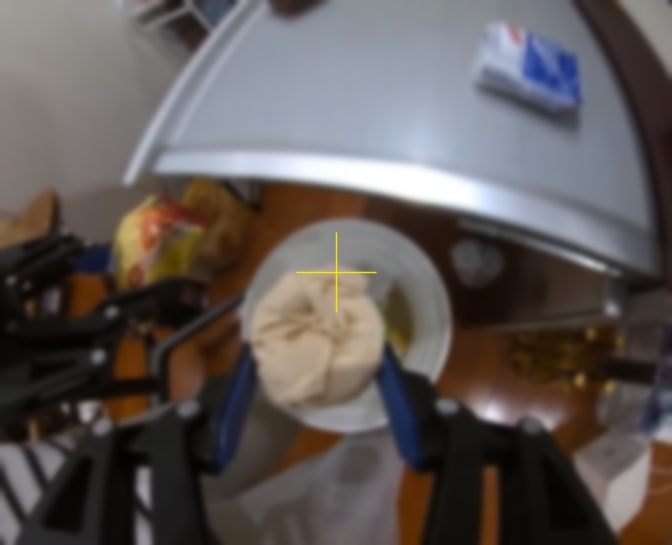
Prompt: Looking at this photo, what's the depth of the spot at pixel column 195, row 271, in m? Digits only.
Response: 0.916

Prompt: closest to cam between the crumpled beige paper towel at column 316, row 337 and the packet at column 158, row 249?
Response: crumpled beige paper towel

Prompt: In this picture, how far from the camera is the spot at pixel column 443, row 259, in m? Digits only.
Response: 0.835

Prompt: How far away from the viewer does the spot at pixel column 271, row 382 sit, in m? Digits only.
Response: 0.099

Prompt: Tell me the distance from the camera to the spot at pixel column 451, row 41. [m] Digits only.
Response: 0.162

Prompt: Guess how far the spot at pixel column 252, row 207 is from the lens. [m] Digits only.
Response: 0.958

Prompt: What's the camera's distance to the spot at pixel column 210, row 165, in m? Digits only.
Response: 0.180

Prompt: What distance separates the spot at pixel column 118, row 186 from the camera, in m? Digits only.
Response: 0.567

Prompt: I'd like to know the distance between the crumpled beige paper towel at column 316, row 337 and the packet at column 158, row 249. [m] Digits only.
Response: 0.105

